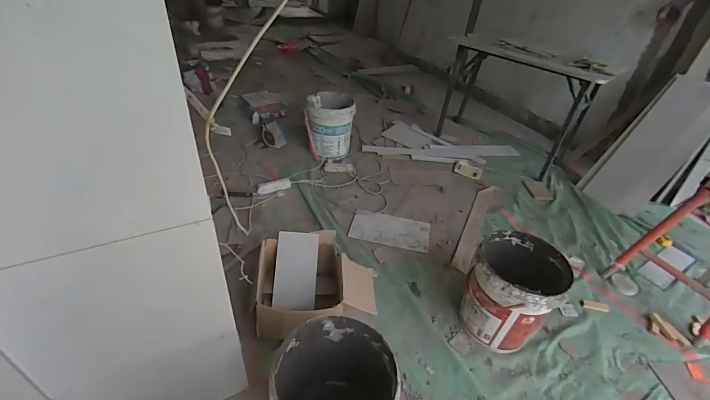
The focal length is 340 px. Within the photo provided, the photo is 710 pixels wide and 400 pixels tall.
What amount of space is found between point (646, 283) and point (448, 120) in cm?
161.9

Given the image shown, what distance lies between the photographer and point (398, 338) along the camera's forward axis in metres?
1.310

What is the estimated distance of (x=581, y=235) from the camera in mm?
1999

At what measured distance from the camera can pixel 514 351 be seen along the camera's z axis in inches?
50.58

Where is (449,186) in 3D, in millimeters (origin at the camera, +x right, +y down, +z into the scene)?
(588, -85, 2137)

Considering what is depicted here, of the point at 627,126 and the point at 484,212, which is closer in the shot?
the point at 484,212

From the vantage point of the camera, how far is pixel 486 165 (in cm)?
234.6

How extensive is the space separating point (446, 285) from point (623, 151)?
150.3cm

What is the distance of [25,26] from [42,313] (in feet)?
1.737

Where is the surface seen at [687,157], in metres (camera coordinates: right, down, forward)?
(1.830, -0.235, 1.895)

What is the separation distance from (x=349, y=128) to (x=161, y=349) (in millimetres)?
1628

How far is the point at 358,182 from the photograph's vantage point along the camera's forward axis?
2.126 m

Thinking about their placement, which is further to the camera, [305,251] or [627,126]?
[627,126]

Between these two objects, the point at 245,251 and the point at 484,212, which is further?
the point at 484,212

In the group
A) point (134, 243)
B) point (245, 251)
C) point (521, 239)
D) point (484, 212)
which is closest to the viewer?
point (134, 243)

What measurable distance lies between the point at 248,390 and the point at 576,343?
4.032 feet

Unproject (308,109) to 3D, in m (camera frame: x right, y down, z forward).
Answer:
(-0.285, -0.557, 2.119)

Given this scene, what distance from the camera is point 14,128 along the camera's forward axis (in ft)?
1.963

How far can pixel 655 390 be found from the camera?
1.261 metres

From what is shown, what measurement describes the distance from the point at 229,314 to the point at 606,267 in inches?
67.35

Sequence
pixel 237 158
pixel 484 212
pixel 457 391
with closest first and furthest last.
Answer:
pixel 457 391
pixel 484 212
pixel 237 158

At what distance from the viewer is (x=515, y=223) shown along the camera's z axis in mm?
2009

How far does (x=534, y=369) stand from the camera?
1.262 m
